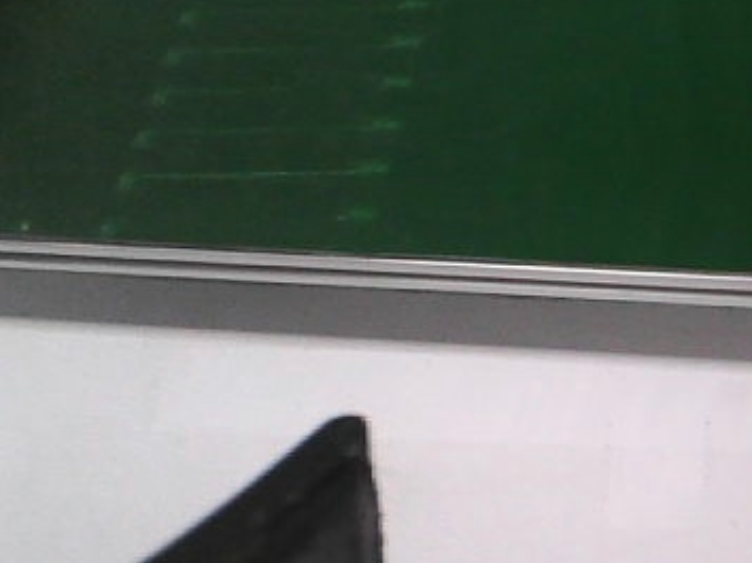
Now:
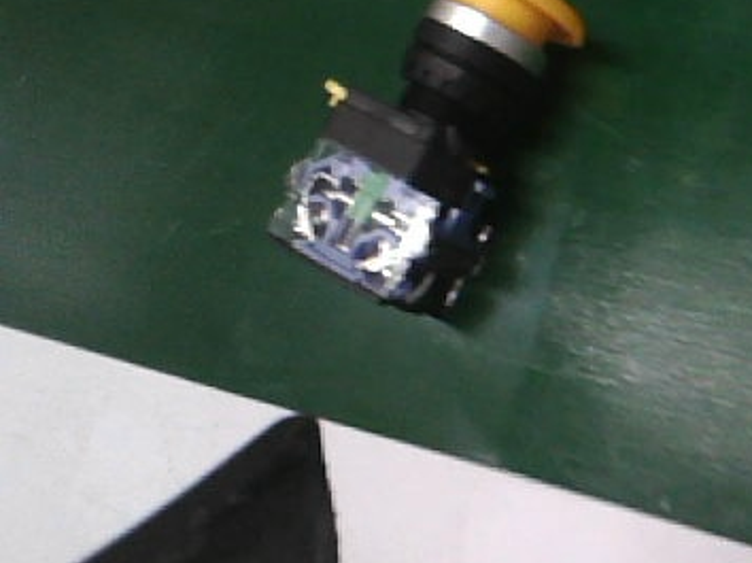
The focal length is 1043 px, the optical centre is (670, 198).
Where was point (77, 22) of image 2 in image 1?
out of view
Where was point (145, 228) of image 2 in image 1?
out of view
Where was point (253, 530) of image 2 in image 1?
on the gripper
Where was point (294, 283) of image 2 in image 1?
out of view
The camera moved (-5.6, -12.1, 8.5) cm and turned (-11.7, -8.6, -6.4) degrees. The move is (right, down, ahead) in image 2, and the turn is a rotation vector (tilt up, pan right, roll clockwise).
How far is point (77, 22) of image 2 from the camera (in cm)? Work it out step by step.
In image 1: out of view, so can't triangulate
Estimated depth ≈ 28.6 cm
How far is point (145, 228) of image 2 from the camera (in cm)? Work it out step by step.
In image 1: out of view, so can't triangulate
Estimated depth ≈ 26.5 cm
